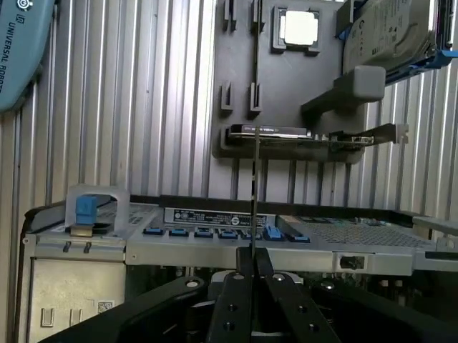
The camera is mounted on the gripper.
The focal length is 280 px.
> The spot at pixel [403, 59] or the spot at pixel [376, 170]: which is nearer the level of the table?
spot at pixel [376, 170]
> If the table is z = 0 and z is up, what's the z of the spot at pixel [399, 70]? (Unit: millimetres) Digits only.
122
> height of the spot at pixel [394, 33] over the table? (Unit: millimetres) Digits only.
113
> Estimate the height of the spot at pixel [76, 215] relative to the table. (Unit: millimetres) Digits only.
155
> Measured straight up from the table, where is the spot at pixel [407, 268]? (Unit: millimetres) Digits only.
170
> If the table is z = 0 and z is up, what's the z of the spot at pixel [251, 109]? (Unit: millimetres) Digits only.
30
